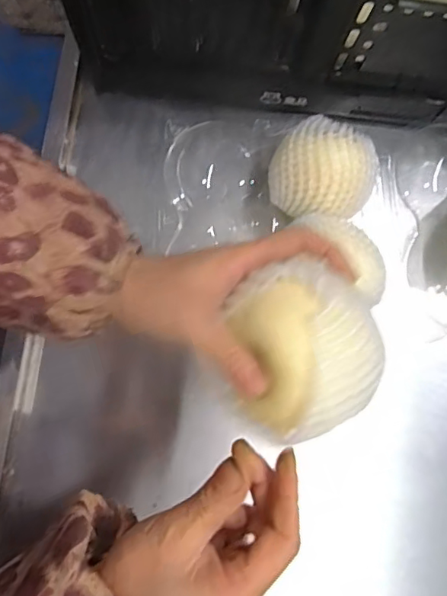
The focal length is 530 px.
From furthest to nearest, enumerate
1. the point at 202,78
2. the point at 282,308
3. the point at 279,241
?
the point at 202,78, the point at 279,241, the point at 282,308

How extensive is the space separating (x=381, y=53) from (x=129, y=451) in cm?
43.6

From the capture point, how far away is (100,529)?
332 mm

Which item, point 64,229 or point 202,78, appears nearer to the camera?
point 64,229

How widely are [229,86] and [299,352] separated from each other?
31.1 centimetres

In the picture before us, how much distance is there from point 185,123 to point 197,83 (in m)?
0.046

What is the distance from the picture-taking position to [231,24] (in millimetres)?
393

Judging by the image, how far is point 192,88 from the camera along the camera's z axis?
478 mm

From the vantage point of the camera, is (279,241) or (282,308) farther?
(279,241)

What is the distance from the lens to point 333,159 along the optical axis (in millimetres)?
417

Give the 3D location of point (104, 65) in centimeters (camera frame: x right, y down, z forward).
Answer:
(-11.1, -22.0, 46.3)

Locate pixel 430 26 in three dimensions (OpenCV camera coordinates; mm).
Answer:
(157, -207, 376)

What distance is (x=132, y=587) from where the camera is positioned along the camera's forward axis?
28.4 centimetres

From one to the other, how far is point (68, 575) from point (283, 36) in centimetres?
39.0

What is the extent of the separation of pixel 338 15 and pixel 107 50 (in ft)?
0.676

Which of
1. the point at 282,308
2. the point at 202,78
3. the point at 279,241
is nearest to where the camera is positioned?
the point at 282,308

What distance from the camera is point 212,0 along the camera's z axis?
362 mm

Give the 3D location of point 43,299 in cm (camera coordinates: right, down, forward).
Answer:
(-9.8, -0.1, 28.6)

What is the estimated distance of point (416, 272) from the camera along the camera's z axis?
502 millimetres

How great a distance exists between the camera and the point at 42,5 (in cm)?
125.4

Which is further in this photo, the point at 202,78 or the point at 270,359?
the point at 202,78

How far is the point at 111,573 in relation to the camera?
11.30 inches

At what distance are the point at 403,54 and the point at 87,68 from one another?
11.32 inches
